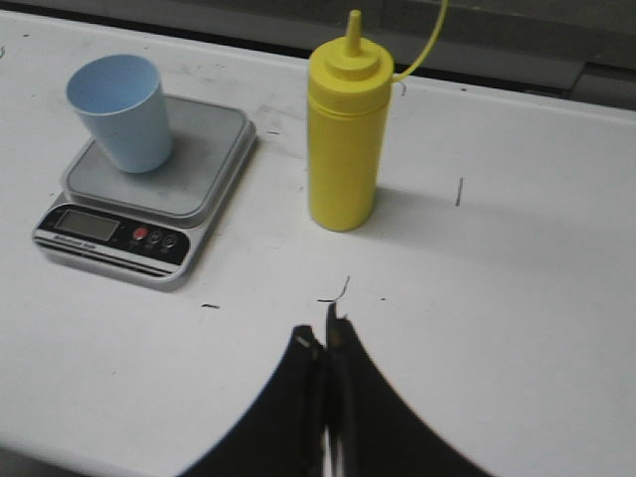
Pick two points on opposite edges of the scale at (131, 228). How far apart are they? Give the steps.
Actual size ≈ 15.0 cm
Edge pixels: (81, 151), (215, 221)
Apparent size = √((215 − 81)² + (221 − 151)²) = 151 px
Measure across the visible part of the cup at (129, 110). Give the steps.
Actual size ≈ 6.8 cm
Edge pixels: (92, 135), (161, 89)
Apparent size = √((161 − 92)² + (135 − 89)²) = 83 px
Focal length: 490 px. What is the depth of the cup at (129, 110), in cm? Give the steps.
Distance = focal length × actual size / apparent size = 490 × 6.8 / 83 = 40.1 cm
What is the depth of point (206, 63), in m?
0.610
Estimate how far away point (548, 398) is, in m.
0.373
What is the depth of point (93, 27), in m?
0.657
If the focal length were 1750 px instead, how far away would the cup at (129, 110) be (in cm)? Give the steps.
Distance = focal length × actual size / apparent size = 1750 × 6.8 / 83 = 143.4 cm
